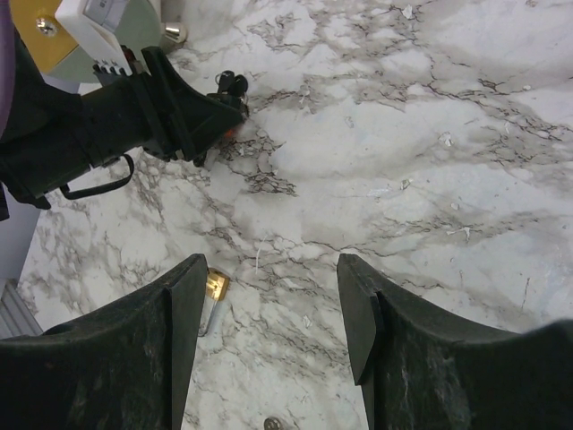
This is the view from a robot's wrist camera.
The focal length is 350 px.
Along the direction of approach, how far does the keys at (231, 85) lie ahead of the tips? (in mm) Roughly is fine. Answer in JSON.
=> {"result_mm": 273}
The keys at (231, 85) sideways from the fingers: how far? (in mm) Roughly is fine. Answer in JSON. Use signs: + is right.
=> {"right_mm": -51}
